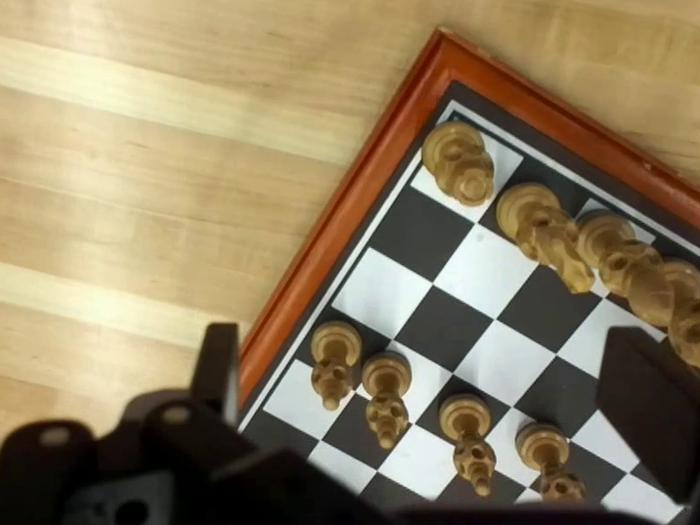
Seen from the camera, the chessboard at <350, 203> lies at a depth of 34.7 cm.
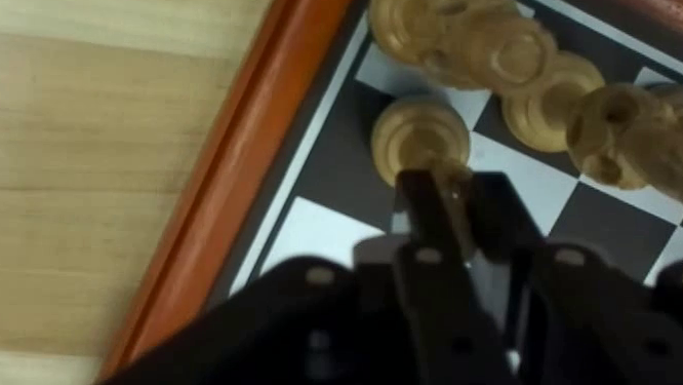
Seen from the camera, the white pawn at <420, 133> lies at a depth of 20.9 cm.
